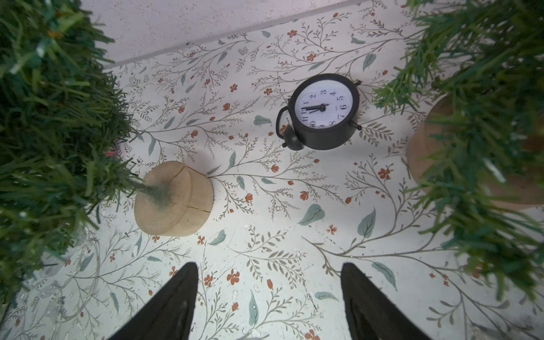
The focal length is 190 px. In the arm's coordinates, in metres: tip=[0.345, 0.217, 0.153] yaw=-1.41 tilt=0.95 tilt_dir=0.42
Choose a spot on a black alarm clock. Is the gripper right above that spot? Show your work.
Black alarm clock: at (322, 106)
Going straight down, the gripper lands at: (312, 268)
Offset right in the picture ≈ 0.033 m
Offset up in the picture ≈ 0.173 m
Picture right, in the arm's axes = (cos(yaw), sin(yaw)) = (cos(-1.41), sin(-1.41)) = (0.160, -0.987)
Picture up, in the arm's axes = (-sin(yaw), cos(yaw)) = (0.987, 0.160)
Move = offset right × picture right + offset up × picture up = 0.033 × (0.160, -0.987) + 0.173 × (0.987, 0.160) = (0.176, -0.005) m
Goal = tip + move = (0.345, 0.217) + (0.176, -0.005) = (0.521, 0.212) m
Distance to move = √(0.176² + (-0.005)²) = 0.176 m
Lined up (within 0.02 m)? 0.176 ≥ 0.02, so no
